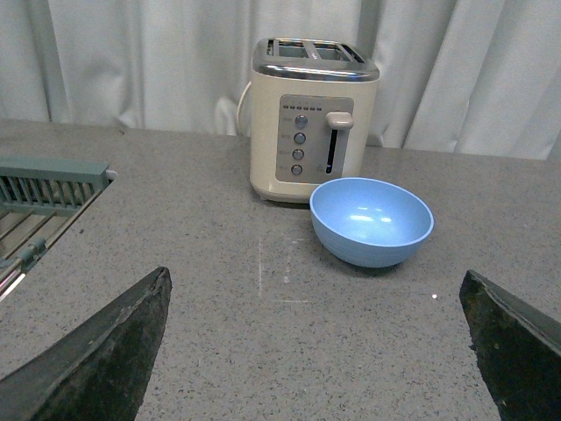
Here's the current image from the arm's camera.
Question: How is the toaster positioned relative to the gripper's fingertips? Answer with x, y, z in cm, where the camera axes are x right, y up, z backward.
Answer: (2.6, 16.5, -29.1)

